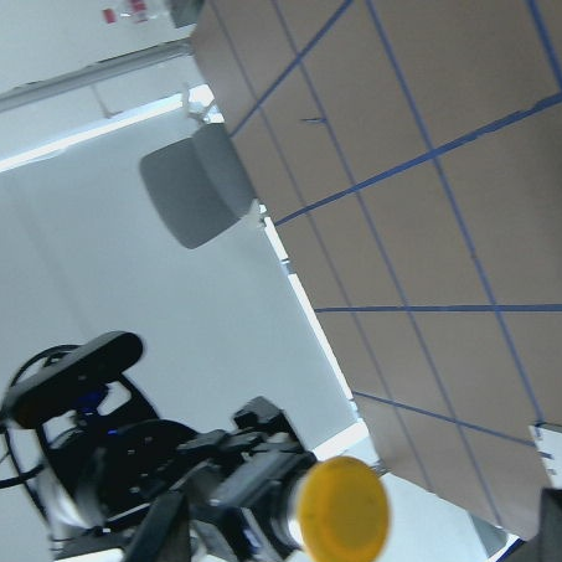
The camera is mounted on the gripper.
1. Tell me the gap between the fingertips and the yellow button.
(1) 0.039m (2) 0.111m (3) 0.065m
2
